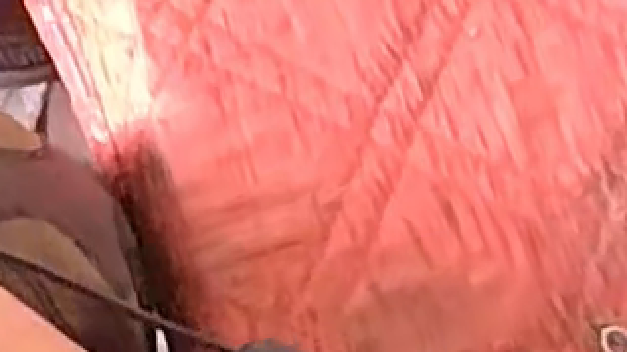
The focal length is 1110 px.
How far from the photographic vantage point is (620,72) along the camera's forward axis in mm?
495

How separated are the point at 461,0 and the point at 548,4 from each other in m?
0.041

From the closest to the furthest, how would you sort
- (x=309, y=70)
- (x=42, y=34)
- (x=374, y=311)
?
1. (x=374, y=311)
2. (x=309, y=70)
3. (x=42, y=34)

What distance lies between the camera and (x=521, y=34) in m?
0.492

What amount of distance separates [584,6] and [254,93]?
0.533 ft

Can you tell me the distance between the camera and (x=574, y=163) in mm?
470

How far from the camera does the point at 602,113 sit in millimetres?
484

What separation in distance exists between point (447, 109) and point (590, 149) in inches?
2.50

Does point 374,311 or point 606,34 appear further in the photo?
point 606,34

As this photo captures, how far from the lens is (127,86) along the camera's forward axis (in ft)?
1.520

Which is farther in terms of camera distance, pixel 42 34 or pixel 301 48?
pixel 42 34

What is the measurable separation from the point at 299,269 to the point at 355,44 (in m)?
0.107

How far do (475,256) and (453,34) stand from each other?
103 mm

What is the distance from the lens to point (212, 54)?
46.0 centimetres

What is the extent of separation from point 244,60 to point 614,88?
6.49 inches

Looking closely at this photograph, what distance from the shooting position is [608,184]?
1.537 feet

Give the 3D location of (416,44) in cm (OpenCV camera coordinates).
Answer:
(4.5, -5.7, 47.8)

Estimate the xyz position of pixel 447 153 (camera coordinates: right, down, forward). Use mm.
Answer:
(56, -10, 462)

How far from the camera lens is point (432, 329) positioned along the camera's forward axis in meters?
0.424

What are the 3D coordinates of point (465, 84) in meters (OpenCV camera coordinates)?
(0.066, -0.040, 0.476)

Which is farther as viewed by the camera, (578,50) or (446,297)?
(578,50)

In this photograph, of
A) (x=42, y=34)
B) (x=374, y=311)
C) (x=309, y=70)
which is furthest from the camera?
(x=42, y=34)

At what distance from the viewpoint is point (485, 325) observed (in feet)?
1.407
